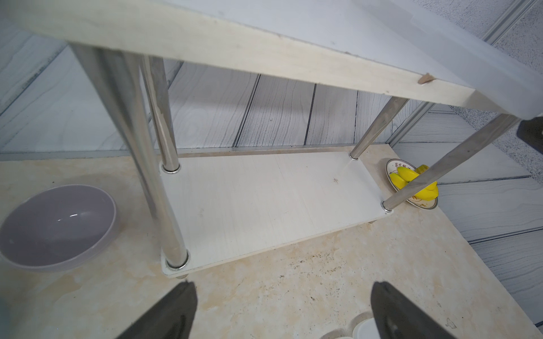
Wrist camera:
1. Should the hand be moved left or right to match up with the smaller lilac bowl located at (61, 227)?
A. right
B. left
B.
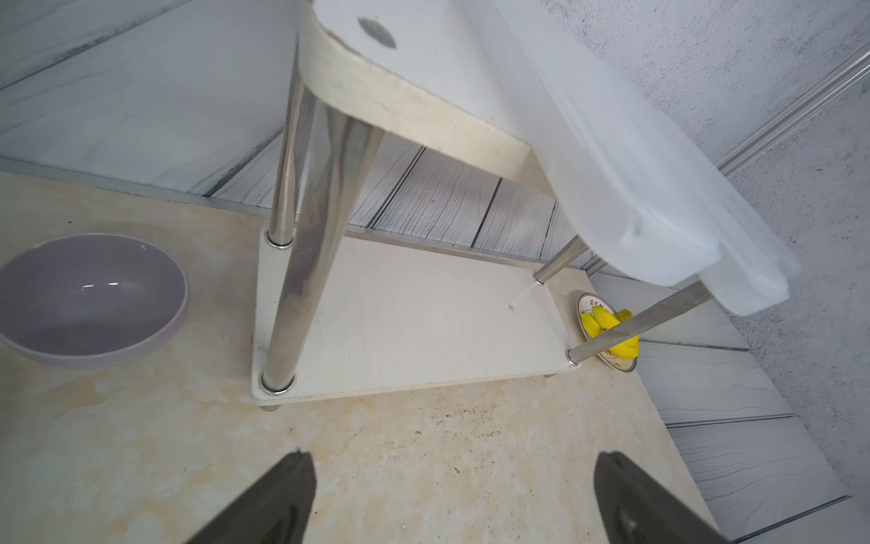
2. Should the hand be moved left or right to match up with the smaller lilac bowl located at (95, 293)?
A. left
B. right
A.
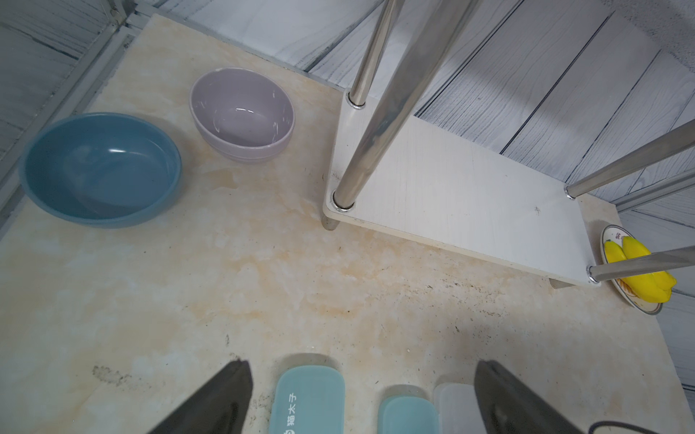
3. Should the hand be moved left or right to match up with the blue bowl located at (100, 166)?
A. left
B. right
A.
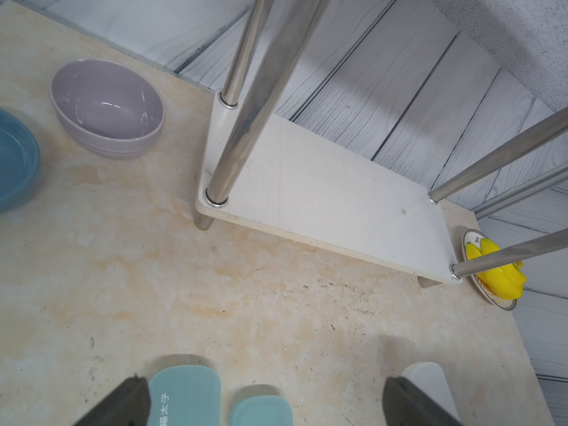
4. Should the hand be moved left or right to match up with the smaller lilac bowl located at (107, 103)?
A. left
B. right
A.
